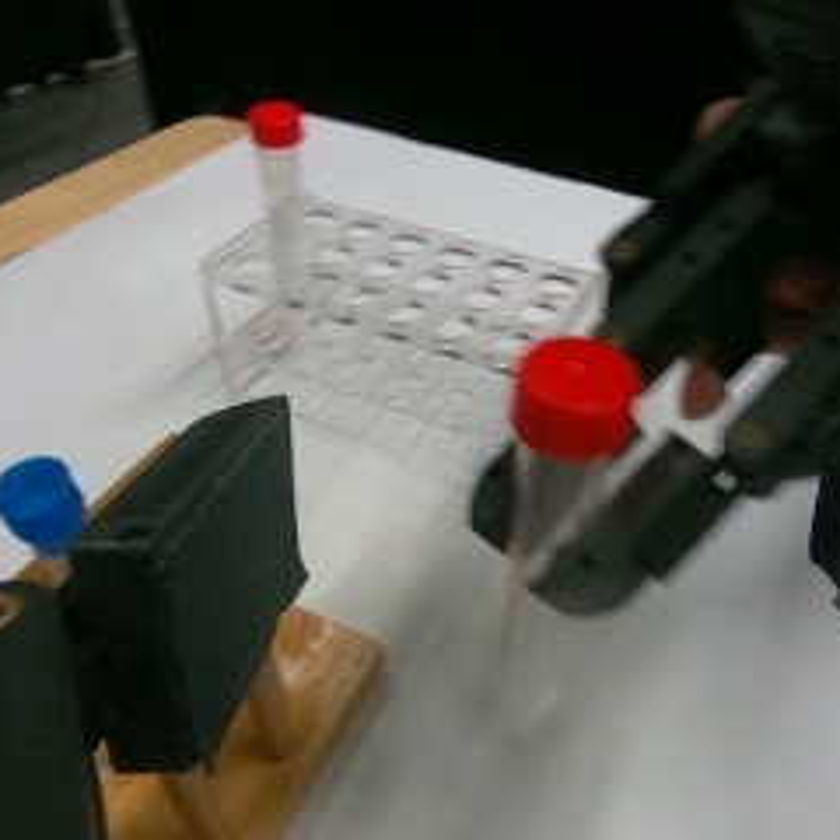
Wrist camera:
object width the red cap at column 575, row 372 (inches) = 0.7
